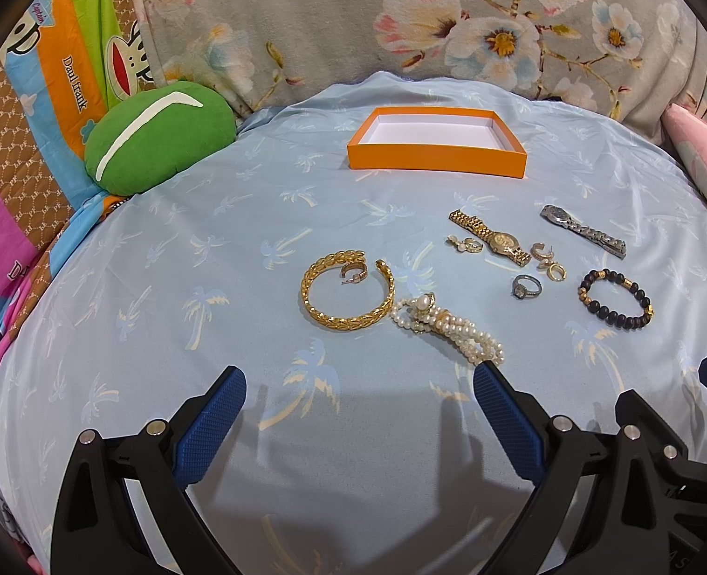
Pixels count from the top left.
- I need to know: is the surface at <465, 373> over 8 cm from the camera?
- Yes.
- I need to know: is the surface at <219, 462> over 20 cm from the camera?
- No.
- I need to know: is the surface at <311, 322> over 10 cm from the camera?
- Yes.
- I need to know: is the surface at <417, 191> over 50 cm from the camera?
- No.
- I need to know: is the surface at <437, 111> over 20 cm from the camera?
- Yes.
- I need to know: is the surface at <319, 269> over 10 cm from the camera?
- Yes.
- What is the depth value of the surface at <166, 115>, in cm? No need to be exact. Tell me briefly.
- 42 cm from the camera.
- Measure the surface at <166, 115> to the surface at <437, 111>, straight line. In cm, please. No need to be exact. Tell me briefly.
- About 53 cm apart.
